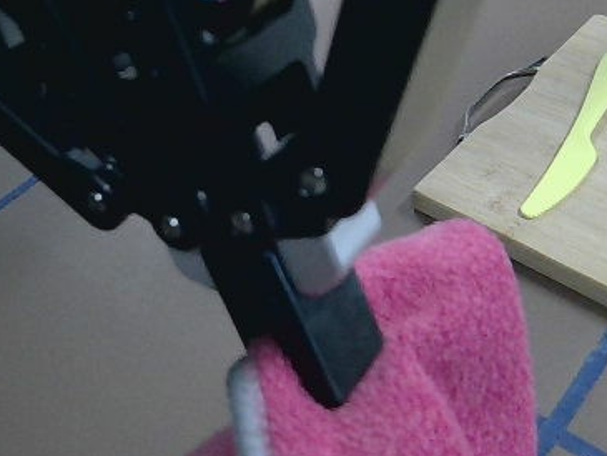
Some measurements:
- Camera-to-spot at pixel <85, 373> range?
- 45.6 centimetres
- Find the distance between the spot at pixel <433, 193> and the camera.
- 50.9 centimetres
- Could you estimate how far the spot at pixel <524, 227> is from the camera?
- 48.3 centimetres
- Out of the spot at pixel <481, 138> and the spot at pixel <148, 39>, which one is the farther away?
- the spot at pixel <481, 138>
- Please report the distance between the lens and the spot at pixel <516, 345>.
- 18.4 centimetres
